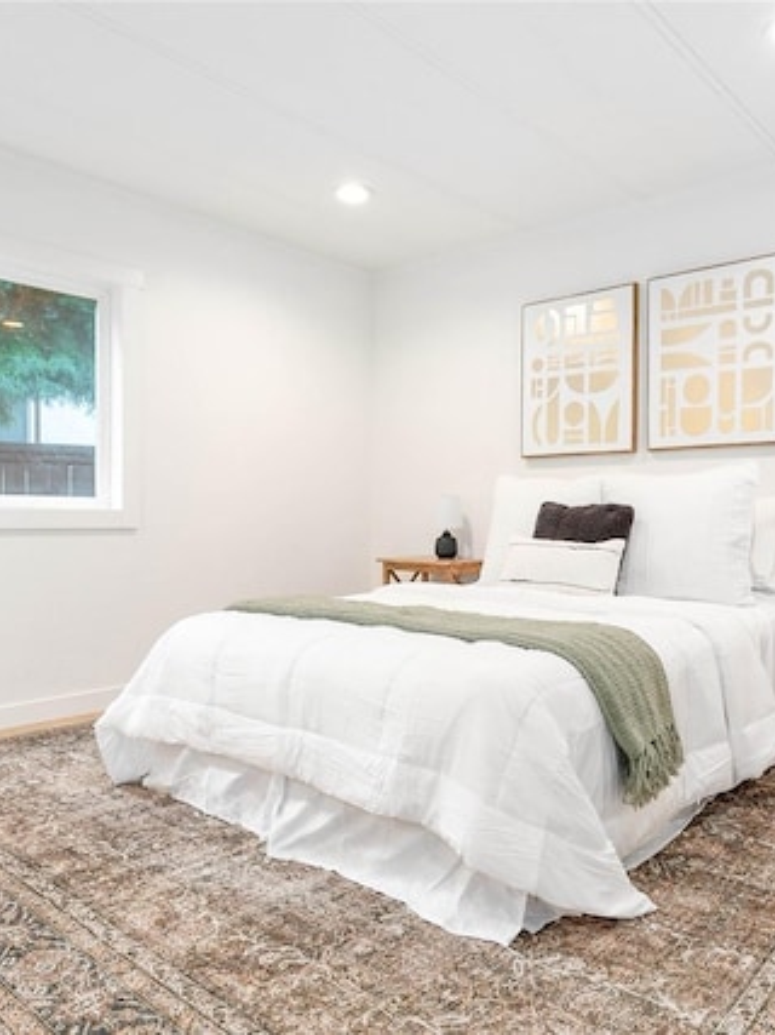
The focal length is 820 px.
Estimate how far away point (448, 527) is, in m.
4.516
